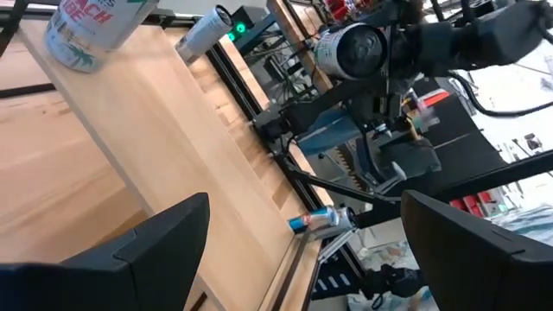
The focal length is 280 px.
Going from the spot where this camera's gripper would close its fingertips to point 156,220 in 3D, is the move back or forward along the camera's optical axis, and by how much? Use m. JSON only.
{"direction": "back", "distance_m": 0.030}

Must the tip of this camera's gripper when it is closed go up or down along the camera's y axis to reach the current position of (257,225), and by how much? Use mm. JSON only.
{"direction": "down", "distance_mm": 82}

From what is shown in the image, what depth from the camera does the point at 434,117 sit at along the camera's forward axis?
14.521 feet

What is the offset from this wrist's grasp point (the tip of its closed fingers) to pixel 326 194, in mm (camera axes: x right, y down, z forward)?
(162, 114, 898)

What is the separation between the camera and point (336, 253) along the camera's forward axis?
905 mm

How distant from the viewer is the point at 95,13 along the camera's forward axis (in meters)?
0.238

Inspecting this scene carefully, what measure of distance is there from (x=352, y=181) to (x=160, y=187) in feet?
11.841

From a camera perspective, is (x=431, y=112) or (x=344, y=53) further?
(x=431, y=112)

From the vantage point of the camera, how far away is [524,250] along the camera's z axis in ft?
0.201

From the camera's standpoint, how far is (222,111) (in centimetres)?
72.4

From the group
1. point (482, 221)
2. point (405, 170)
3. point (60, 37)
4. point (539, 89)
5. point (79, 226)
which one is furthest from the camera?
point (539, 89)

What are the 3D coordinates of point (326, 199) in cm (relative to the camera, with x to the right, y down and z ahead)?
(17.0, 14.7, 99.7)

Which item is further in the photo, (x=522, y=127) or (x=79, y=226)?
(x=522, y=127)

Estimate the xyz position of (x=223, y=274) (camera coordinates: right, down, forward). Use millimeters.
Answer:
(-66, 139, 333)

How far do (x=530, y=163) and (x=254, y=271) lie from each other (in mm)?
665

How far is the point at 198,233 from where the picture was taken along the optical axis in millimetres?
93

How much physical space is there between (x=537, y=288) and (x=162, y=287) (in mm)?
83

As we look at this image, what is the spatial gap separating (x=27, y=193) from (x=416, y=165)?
11.005 ft

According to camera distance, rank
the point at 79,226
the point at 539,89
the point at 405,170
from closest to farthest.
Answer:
1. the point at 79,226
2. the point at 405,170
3. the point at 539,89

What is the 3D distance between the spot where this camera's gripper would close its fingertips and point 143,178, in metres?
0.248

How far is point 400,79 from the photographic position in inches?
15.31

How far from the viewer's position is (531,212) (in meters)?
2.342

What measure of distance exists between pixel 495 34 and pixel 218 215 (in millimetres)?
392

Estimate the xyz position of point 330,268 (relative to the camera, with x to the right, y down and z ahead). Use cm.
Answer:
(17.2, 36.4, 92.0)

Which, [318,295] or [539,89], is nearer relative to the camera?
[318,295]

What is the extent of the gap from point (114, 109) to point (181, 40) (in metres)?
0.405

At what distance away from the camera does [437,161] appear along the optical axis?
123.54 inches
